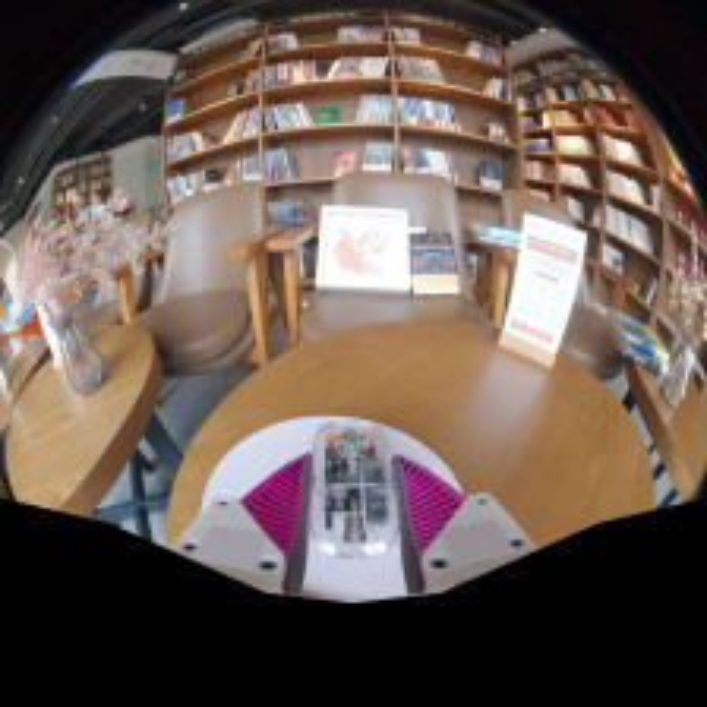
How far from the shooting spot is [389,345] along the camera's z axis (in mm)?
420

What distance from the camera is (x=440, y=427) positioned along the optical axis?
284 millimetres

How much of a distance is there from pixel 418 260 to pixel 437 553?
2.877ft

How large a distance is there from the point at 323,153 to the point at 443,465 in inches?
84.06

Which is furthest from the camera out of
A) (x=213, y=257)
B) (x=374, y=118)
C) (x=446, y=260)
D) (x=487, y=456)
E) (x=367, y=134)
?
(x=367, y=134)

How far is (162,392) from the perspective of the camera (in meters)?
1.068

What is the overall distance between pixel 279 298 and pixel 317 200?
3.717ft

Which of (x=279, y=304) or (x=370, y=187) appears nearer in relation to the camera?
(x=370, y=187)

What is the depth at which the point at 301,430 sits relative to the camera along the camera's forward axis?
0.280m

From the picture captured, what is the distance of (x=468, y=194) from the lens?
5.654ft

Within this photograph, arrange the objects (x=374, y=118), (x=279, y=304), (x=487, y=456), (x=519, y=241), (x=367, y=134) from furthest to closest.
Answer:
(x=367, y=134)
(x=374, y=118)
(x=279, y=304)
(x=519, y=241)
(x=487, y=456)

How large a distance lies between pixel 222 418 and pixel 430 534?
0.281 m

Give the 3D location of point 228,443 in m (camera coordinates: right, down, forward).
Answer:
(-0.134, 0.097, 0.263)

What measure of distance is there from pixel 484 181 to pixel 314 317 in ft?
5.632

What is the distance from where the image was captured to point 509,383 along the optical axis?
33.9 centimetres

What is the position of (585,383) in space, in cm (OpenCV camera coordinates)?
(37.6, 5.0, 32.4)

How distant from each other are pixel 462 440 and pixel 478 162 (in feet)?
7.061

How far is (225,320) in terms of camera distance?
730 mm

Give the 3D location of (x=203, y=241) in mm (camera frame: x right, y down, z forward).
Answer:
(-593, -438, 910)

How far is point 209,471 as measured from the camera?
23.0cm

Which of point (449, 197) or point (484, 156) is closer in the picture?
point (449, 197)

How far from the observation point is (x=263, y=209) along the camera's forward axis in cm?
89.9
